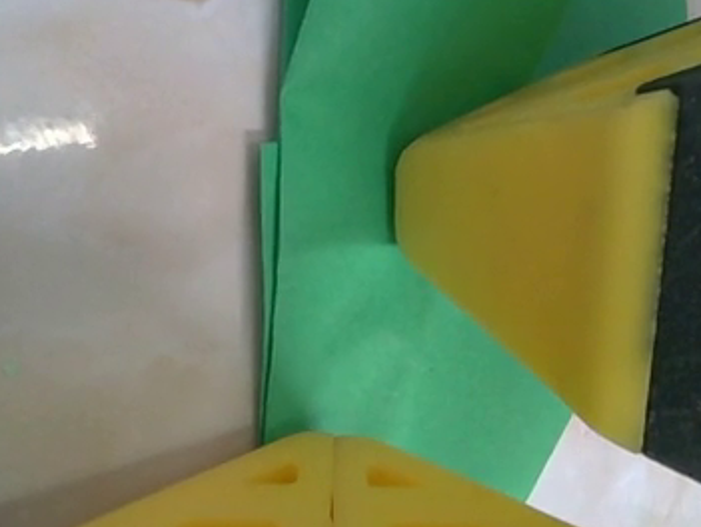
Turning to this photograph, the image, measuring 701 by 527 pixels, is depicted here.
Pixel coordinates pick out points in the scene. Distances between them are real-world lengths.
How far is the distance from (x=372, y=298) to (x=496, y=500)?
1.23 inches

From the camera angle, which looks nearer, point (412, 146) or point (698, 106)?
point (698, 106)

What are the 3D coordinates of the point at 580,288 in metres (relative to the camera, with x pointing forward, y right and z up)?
(0.074, 0.021, -0.002)

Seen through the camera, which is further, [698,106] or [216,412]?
[216,412]

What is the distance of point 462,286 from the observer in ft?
0.293

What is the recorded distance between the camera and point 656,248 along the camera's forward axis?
6.8 centimetres

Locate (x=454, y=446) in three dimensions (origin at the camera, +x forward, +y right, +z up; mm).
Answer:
(116, 15, -26)

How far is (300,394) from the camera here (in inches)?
3.73

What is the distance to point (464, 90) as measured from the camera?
0.107 metres

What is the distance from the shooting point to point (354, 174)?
95mm

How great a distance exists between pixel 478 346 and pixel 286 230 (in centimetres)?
3.9

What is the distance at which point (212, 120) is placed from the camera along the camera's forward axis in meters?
0.083

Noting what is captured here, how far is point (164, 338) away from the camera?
0.083 m

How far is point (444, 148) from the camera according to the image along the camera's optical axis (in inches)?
3.44

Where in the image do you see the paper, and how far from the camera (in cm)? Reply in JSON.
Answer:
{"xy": [422, 2], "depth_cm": 9.8}

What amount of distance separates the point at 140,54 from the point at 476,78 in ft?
0.164

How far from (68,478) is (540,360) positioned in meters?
0.048
